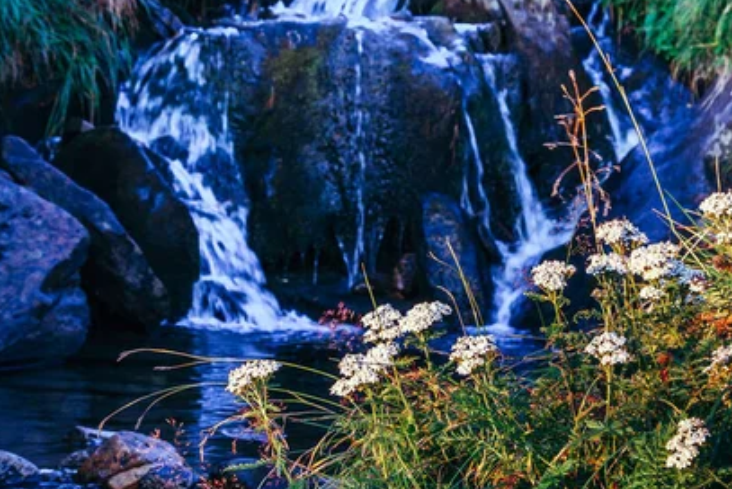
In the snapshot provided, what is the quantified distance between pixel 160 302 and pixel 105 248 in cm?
53

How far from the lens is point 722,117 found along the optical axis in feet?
27.2

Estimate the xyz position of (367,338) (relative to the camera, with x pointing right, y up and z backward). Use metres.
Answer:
(0.00, -0.21, -2.69)

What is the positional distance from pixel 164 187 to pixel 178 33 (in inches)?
79.1

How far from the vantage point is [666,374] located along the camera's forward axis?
8.17 ft

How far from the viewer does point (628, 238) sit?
272 centimetres

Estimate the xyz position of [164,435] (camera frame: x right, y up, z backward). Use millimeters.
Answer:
(-923, -878, -5602)

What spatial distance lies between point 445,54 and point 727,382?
7.83 m

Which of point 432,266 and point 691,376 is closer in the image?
point 691,376

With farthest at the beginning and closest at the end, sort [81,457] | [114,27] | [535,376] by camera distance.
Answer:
1. [114,27]
2. [81,457]
3. [535,376]

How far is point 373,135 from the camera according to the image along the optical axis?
31.8 ft

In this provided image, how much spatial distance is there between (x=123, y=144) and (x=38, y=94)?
751 mm

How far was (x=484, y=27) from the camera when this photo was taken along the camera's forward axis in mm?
10563

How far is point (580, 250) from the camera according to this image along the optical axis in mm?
2993

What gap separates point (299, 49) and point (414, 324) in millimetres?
7570

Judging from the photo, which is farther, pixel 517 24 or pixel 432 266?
pixel 517 24

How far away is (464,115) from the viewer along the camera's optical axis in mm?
9827

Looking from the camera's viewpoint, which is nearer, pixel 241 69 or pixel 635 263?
pixel 635 263

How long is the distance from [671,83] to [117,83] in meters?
4.51

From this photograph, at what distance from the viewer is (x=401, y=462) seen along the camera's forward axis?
2.48 m

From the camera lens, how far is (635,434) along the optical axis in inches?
92.5

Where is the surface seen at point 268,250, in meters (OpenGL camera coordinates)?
(-0.75, -0.05, -9.35)

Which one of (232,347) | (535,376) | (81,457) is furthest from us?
(232,347)
